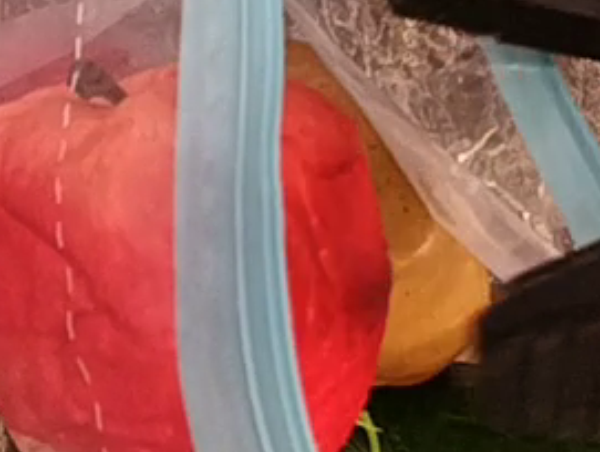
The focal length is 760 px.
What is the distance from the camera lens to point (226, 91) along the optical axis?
79mm

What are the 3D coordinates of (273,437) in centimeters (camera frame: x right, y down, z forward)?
(-0.3, 2.1, 7.4)

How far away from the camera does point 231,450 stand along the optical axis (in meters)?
0.076

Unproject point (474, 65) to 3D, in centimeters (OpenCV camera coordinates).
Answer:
(9.6, -8.8, 40.5)

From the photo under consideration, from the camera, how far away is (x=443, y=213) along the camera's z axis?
6.08 inches

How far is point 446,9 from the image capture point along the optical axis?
13.3cm

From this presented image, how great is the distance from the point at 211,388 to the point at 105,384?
1.8 cm

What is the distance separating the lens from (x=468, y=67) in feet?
1.314

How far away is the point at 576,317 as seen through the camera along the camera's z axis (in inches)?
2.33

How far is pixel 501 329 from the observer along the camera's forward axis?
6.3cm

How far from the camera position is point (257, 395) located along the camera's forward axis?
0.074m

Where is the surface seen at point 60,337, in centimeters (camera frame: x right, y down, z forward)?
(-2.9, 1.4, 8.9)

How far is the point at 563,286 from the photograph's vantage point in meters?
0.062
